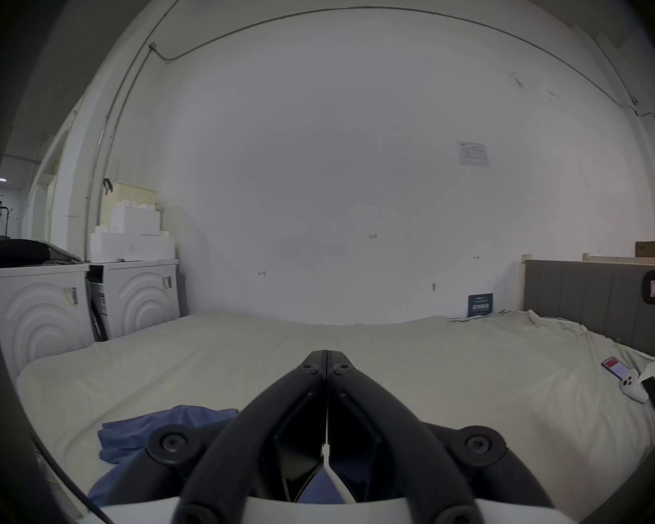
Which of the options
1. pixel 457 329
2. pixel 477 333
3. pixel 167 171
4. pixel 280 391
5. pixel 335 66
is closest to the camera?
pixel 280 391

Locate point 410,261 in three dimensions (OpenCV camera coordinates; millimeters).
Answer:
(448, -2, 1136)

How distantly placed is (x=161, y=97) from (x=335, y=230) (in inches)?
90.31

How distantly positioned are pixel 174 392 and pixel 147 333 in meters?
0.534

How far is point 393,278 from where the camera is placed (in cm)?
115.0

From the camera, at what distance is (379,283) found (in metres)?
1.162

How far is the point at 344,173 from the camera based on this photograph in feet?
3.844

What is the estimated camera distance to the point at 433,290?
1.120m

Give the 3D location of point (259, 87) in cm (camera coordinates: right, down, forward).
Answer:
(-49.4, -126.9, 122.6)

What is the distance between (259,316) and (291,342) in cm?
44.4

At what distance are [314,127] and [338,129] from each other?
0.482ft

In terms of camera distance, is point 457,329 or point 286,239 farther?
point 286,239

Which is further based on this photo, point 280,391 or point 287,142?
point 287,142

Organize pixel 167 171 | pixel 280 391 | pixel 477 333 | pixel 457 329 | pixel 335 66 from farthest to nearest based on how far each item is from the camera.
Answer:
pixel 167 171 > pixel 335 66 > pixel 457 329 > pixel 477 333 > pixel 280 391

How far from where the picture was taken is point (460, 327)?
898 mm

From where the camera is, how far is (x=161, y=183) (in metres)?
1.379

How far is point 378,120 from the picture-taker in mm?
1127

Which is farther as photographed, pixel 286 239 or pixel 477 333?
pixel 286 239

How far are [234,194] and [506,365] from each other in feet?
5.169

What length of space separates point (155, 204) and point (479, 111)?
2328mm

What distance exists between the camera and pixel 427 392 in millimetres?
469

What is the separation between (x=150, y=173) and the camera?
4.598 ft

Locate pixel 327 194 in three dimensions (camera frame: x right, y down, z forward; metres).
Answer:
(0.001, -0.376, 1.190)
